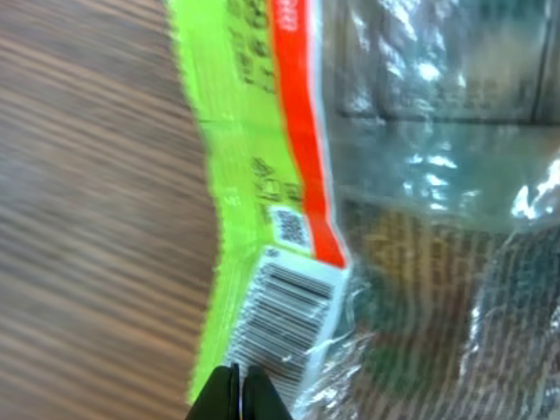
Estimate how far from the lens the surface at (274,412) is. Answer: 0.070 m
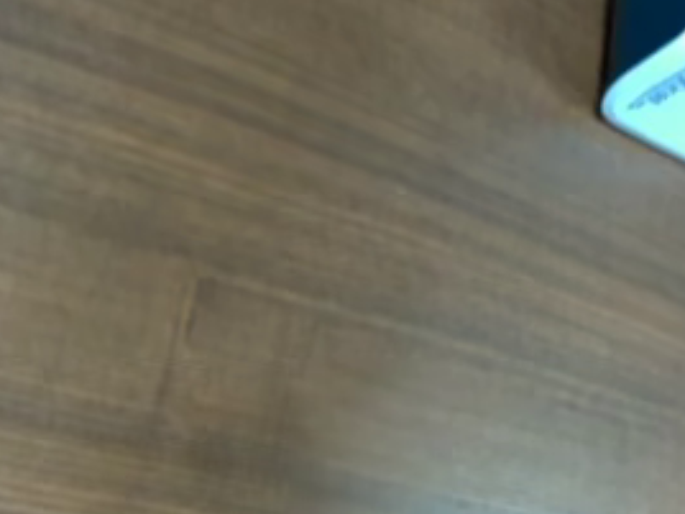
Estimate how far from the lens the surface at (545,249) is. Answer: 0.293 m
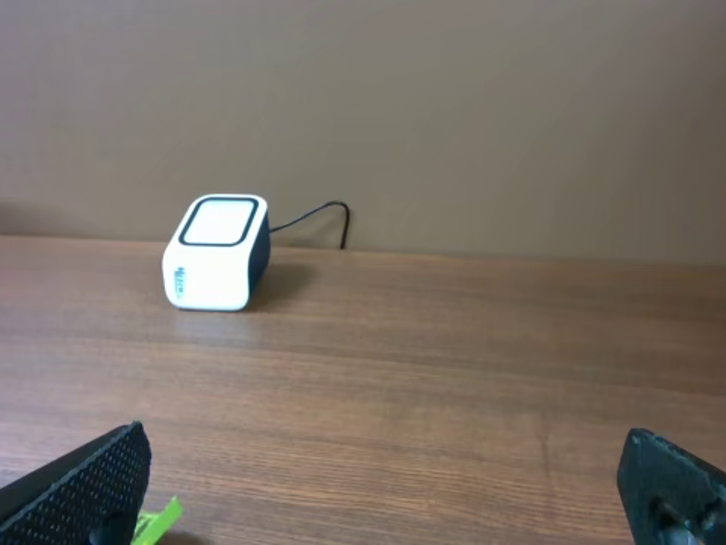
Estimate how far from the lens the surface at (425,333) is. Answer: 0.460 m
